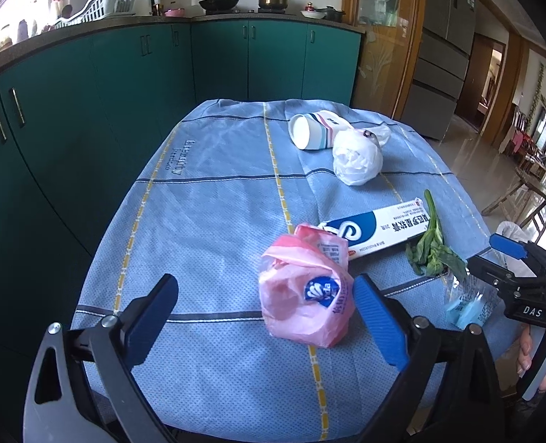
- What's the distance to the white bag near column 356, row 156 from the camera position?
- 8.9 inches.
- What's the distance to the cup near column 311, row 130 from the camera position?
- 10.9 inches.
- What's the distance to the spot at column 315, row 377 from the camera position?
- 5.0 inches.
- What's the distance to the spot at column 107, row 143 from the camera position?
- 22.1 inches.
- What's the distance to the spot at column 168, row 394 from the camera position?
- 4.2 inches.
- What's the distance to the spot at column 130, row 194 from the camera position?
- 8.7 inches.
